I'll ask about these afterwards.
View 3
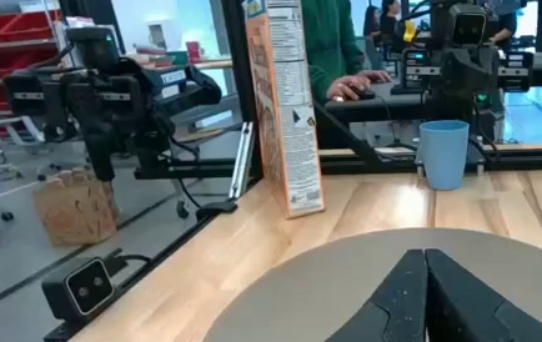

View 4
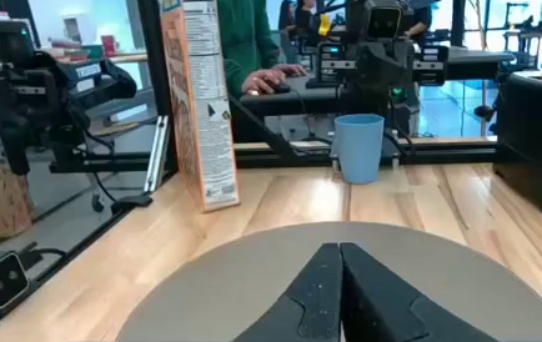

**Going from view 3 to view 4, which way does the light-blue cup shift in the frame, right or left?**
Left.

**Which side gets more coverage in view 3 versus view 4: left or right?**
Left.

